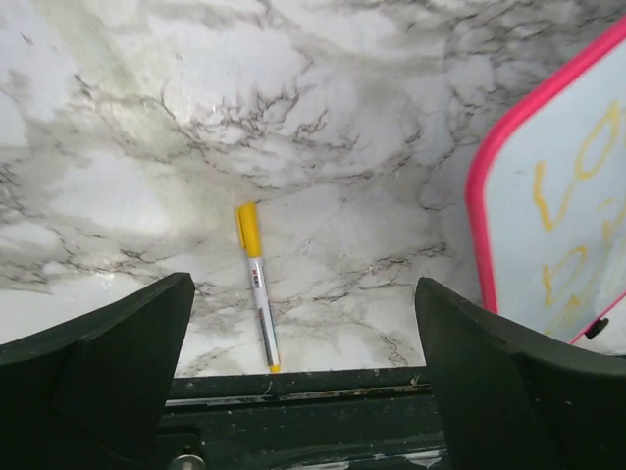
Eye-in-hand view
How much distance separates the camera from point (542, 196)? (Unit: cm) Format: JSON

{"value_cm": 17}

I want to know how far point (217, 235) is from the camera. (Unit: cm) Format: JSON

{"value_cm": 29}

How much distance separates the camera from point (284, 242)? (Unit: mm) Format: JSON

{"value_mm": 304}

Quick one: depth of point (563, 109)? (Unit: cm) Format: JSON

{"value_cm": 14}

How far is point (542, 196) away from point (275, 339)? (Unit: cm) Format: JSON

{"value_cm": 22}

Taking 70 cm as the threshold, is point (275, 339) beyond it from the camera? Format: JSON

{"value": false}

